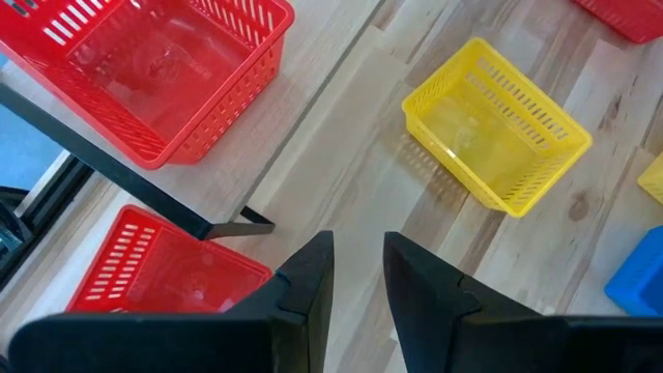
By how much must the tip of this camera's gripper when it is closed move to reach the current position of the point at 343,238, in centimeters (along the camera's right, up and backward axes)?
(0.0, -3.3, -24.8)

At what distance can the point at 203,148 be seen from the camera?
20.6cm

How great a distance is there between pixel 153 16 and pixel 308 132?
7.24 inches

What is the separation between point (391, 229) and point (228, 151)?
7.95 inches

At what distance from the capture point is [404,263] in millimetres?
84

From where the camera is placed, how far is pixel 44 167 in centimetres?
37.9

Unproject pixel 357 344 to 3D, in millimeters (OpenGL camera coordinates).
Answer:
(24, -157, -339)

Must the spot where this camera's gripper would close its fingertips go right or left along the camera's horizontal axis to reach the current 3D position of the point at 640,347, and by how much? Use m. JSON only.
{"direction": "right", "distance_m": 0.023}

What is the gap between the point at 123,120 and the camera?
19.3 cm

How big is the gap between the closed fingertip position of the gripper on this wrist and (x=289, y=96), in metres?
0.150

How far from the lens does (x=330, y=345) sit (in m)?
0.338

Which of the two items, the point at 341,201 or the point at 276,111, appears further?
the point at 341,201

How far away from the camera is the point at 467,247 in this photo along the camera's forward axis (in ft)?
1.167

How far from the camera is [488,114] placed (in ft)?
1.256

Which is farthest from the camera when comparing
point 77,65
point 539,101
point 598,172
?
point 598,172

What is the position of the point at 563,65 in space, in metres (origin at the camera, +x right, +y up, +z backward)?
(0.273, 0.147, -0.396)

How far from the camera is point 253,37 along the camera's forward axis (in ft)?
0.717

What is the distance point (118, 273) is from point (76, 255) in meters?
0.070

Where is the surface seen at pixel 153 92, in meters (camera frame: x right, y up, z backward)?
(-0.121, 0.065, -0.223)

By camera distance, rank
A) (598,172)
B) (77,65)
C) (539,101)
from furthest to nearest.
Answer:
1. (598,172)
2. (539,101)
3. (77,65)

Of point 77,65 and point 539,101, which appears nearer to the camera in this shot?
point 77,65

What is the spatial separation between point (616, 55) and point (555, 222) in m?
0.224

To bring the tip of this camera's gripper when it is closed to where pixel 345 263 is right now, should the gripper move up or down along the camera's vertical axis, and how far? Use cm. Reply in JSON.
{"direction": "down", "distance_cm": 5.9}

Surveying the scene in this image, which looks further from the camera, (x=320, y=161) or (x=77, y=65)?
(x=320, y=161)

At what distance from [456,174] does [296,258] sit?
30.9 cm

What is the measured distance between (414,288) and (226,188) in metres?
0.165

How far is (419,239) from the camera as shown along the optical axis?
0.357 metres
